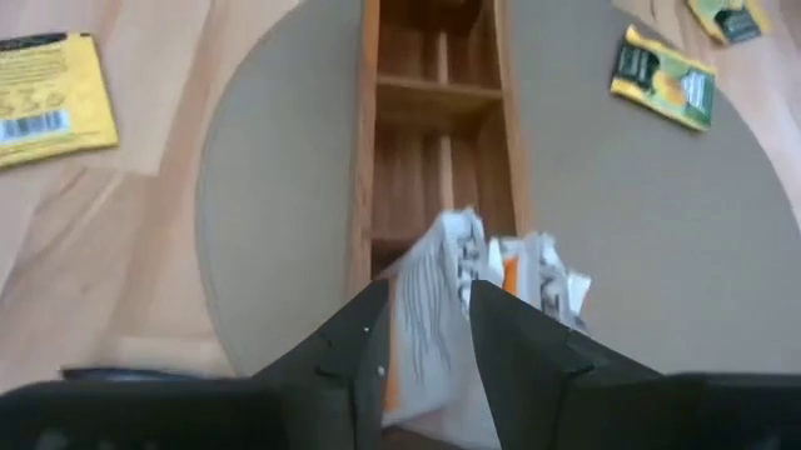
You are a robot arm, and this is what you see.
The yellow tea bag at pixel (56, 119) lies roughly 217mm from the fingertips.
